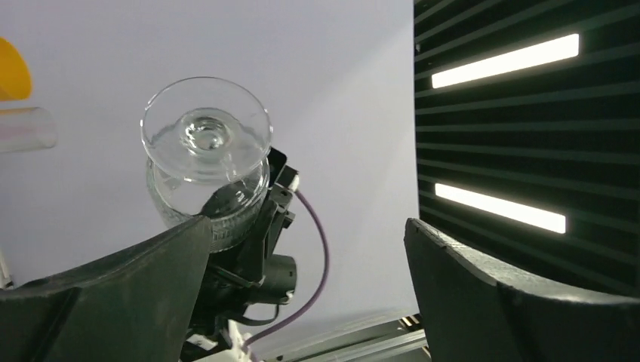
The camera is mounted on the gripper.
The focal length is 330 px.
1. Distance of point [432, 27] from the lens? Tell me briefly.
Along the camera's viewing axis, point [432, 27] is 268.3 cm out.
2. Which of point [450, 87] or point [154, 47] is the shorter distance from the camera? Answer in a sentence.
Looking at point [450, 87] and point [154, 47], what sits nearer the lens is point [154, 47].
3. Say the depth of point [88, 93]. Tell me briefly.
By my estimate, point [88, 93] is 64.7 cm from the camera.
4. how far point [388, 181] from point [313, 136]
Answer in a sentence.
Taking depth into account, point [388, 181] and point [313, 136] are 23.7 cm apart.
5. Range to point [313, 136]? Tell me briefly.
The camera's distance to point [313, 136] comes out to 80.2 cm.
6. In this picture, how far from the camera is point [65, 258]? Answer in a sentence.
The estimated depth of point [65, 258] from the camera is 67.1 cm.
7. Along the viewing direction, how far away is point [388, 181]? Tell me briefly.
Measured from the camera, point [388, 181] is 87.3 cm away.
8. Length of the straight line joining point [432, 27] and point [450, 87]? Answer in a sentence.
The direct distance between point [432, 27] and point [450, 87] works out to 54.8 cm.
